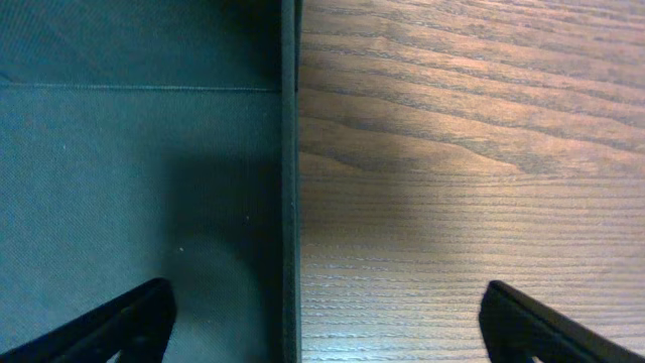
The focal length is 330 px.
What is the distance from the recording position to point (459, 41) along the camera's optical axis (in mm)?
173

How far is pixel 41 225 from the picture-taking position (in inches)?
5.52

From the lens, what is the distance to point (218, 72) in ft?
0.473

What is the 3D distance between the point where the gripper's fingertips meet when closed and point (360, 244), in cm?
6.1

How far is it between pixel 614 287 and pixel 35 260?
27.2 centimetres

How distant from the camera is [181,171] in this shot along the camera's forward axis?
0.149 metres

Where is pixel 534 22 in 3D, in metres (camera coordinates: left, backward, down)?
(-0.116, -0.180, -0.089)

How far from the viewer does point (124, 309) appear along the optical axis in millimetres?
73

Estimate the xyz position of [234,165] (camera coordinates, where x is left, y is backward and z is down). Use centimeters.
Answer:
(4.2, -15.2, -0.8)

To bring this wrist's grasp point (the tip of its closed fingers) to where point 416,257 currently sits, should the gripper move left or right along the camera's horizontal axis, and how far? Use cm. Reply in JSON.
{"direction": "right", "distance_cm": 4.5}

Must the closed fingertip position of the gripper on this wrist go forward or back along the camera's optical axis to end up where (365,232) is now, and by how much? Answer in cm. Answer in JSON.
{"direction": "forward", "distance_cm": 5.9}

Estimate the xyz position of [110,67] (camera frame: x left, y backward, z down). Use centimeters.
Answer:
(9.0, -13.6, -4.9)

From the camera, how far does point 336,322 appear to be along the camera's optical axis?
14.8 cm

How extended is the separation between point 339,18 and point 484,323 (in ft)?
0.493

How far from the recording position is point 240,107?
156mm

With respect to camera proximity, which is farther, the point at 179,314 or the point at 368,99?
the point at 368,99

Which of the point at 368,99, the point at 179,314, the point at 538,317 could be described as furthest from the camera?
the point at 368,99

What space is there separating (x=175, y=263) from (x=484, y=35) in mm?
193

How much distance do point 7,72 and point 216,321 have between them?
0.137 meters

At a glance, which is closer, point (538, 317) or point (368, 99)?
point (538, 317)

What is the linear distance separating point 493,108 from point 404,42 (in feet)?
0.189

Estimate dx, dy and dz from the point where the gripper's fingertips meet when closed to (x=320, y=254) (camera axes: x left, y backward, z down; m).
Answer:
(0.001, -0.056, -0.001)

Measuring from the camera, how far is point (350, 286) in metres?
0.151

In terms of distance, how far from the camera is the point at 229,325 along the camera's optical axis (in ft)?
0.469

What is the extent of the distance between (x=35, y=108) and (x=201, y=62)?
8.1 cm

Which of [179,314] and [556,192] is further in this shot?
[556,192]

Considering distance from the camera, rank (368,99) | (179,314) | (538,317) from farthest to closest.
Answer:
(368,99), (179,314), (538,317)
